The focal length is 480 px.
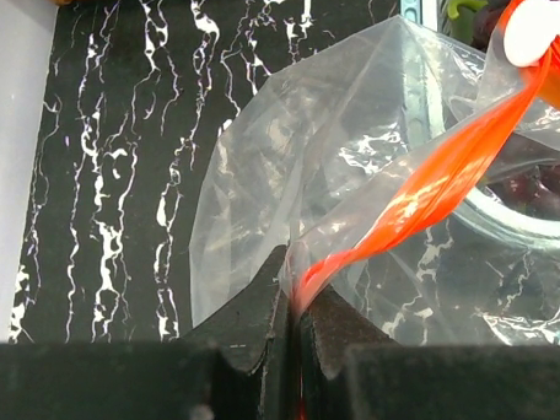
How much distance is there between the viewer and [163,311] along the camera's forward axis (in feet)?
1.404

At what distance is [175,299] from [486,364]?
0.414 metres

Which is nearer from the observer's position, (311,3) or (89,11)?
(311,3)

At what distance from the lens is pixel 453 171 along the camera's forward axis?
0.100 metres

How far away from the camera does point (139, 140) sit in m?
0.465

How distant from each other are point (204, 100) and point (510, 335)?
330 mm

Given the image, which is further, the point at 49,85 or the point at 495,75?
the point at 49,85

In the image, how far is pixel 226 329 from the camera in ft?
0.285

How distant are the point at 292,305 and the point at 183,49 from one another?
0.416m

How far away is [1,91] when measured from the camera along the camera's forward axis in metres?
0.488

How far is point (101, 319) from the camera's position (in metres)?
0.443

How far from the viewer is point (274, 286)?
112mm

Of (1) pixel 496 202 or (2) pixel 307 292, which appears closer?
(2) pixel 307 292

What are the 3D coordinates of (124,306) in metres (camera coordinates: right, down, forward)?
(-0.139, 0.086, 0.439)

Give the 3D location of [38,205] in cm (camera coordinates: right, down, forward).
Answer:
(-23.7, -0.4, 48.2)

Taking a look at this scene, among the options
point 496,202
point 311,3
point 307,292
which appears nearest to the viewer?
point 307,292

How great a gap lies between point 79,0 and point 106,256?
27.9 cm

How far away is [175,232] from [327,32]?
228mm

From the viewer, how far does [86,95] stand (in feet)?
1.608

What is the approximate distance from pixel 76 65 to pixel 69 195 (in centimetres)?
13.8

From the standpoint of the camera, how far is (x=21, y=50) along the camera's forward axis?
504 millimetres

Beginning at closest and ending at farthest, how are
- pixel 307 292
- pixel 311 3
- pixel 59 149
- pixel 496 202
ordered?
pixel 307 292, pixel 496 202, pixel 311 3, pixel 59 149

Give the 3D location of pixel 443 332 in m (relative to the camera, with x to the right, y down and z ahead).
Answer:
(0.129, 0.096, 0.374)
